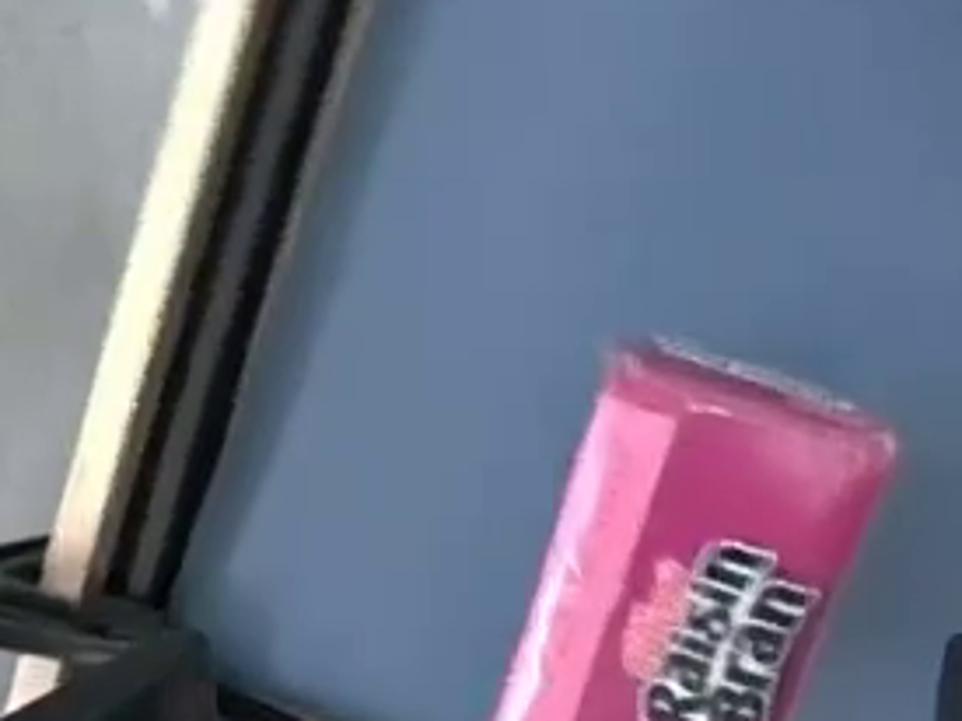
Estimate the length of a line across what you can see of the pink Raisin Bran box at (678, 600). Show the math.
Real span ≈ 4.0 cm
Edges: (546, 555), (814, 647)
Apparent span = √((814 − 546)² + (647 − 555)²) = 283 px
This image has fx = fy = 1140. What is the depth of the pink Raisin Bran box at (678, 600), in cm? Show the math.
Depth = focal length × real span ÷ apparent span = 1140 × 4.0 ÷ 283 = 16.1 cm
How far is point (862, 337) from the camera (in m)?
0.266
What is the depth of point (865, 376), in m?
0.267
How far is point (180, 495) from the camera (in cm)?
30.2
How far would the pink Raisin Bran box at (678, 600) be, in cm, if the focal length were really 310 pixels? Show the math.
Depth = focal length × real span ÷ apparent span = 310 × 4.0 ÷ 283 = 4.4 cm
